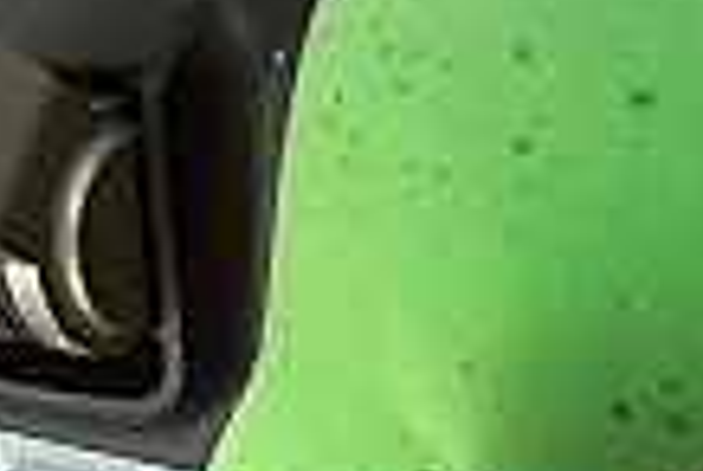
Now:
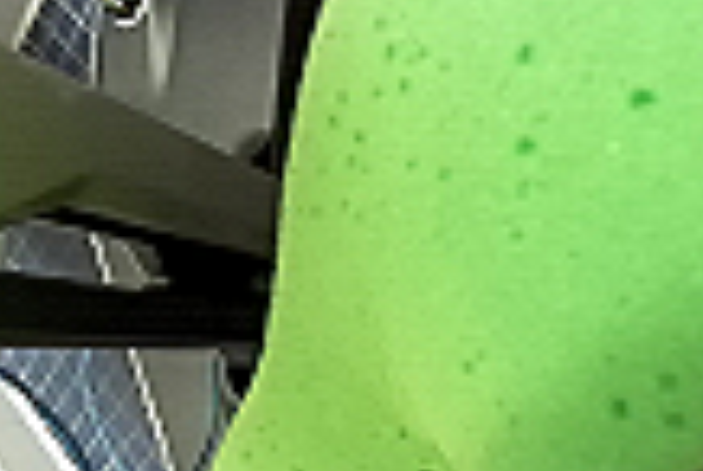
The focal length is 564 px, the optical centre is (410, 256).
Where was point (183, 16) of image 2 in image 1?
out of view
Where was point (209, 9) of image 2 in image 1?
out of view
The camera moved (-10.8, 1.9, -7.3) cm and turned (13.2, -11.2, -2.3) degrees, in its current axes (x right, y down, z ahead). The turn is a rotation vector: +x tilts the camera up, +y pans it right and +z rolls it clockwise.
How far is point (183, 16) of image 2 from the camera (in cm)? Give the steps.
Same point in image 1: out of view, so can't triangulate
Estimated depth: about 51.1 cm
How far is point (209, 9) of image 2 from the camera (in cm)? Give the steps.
Same point in image 1: out of view, so can't triangulate
Estimated depth: about 50.0 cm
